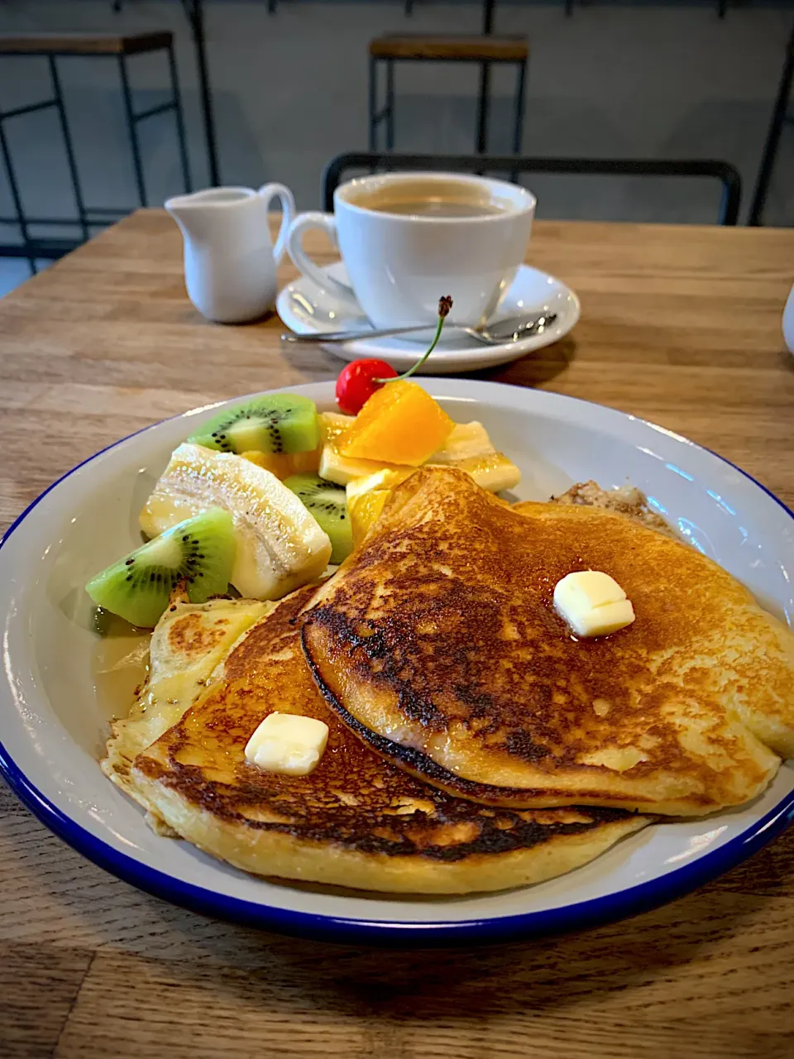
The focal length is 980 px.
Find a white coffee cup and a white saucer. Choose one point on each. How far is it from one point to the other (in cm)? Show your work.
White coffee cup: pixel (423, 245), depth ≈ 44.6 cm
White saucer: pixel (452, 344), depth ≈ 47.7 cm
Difference in the image plane ≈ 4.2 cm
Depth difference = 47.7 − 44.6 = 3.1 cm
Total distance = √(difference in the image plane² + depth difference²) = √(4.2² + 3.1²) = 5.2 cm
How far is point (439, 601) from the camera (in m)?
0.294
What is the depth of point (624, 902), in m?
0.232
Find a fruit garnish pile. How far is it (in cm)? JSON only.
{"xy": [289, 488], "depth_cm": 38.0}
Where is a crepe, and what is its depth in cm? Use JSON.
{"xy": [340, 795], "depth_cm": 25.7}
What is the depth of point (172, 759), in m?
0.261
